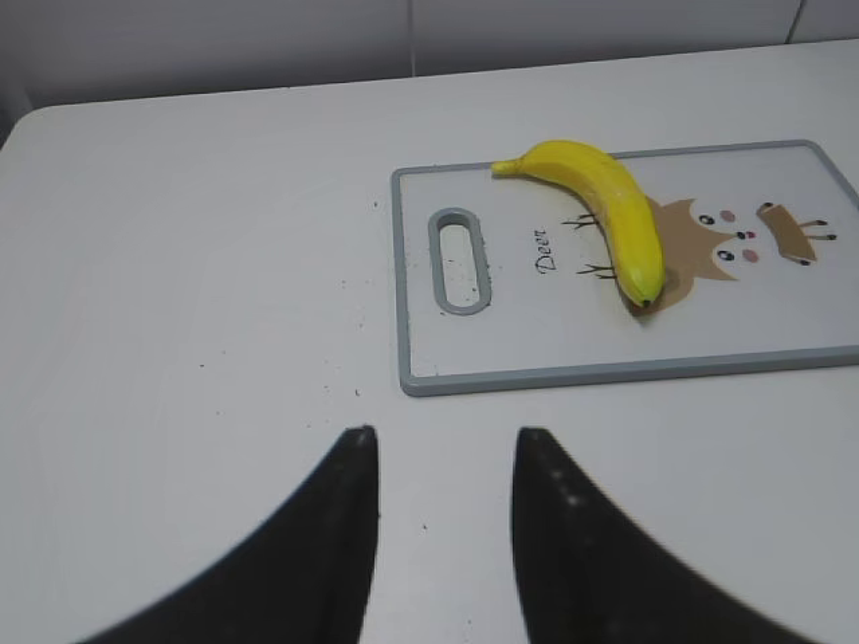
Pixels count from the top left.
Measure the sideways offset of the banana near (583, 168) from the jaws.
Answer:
10.9 centimeters to the right
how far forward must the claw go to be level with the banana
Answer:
40.4 centimeters
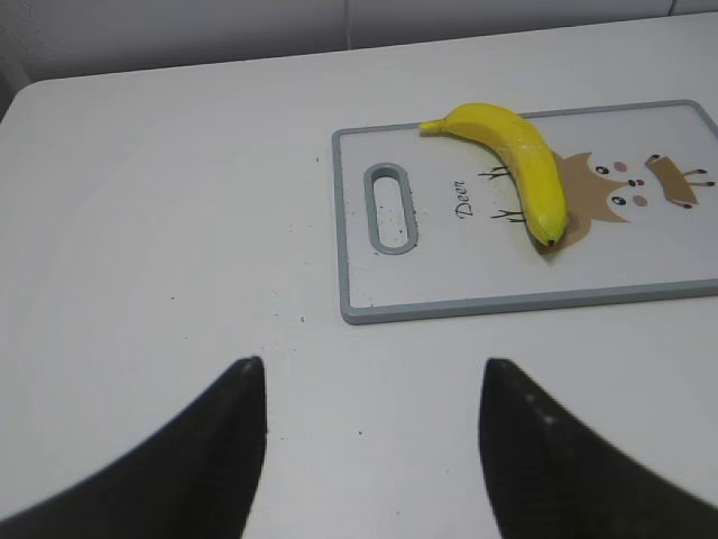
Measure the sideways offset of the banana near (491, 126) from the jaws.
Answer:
11.1 centimeters to the right
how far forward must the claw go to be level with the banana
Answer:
39.9 centimeters
